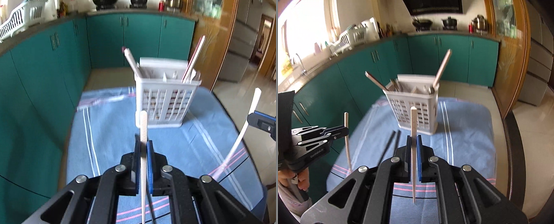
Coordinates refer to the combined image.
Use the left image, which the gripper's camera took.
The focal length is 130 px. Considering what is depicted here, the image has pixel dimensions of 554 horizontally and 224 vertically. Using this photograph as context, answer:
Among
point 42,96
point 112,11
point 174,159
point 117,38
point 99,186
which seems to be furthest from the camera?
point 117,38

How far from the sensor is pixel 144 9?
1.036m

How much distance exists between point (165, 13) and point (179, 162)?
58.05 inches

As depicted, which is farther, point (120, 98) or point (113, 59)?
point (113, 59)

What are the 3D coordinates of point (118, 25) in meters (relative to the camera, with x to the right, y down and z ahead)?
(-0.222, -0.964, 1.152)

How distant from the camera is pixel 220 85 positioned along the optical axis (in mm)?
1501

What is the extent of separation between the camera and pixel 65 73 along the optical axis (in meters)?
0.804

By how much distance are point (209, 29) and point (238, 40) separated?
63.7cm

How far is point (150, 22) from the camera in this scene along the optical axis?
1.152 meters

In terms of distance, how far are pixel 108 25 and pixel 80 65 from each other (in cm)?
55.2

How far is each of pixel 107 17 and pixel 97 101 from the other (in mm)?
1201

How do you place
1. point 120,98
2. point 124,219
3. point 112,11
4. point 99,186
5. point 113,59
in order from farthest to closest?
point 113,59, point 112,11, point 120,98, point 124,219, point 99,186

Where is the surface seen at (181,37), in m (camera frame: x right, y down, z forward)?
(0.525, -0.922, 1.296)

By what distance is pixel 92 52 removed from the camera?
134.8cm

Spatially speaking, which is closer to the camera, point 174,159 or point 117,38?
point 174,159

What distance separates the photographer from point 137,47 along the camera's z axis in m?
1.378

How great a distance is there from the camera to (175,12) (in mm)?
1330

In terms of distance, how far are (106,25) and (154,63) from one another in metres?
1.262

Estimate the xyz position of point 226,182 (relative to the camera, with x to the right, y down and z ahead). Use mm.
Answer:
(231, 187, 233)

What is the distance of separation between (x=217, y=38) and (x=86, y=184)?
1.370m

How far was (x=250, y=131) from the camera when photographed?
3.200 ft

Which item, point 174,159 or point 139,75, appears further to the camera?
point 174,159

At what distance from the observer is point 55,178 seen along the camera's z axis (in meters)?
0.556
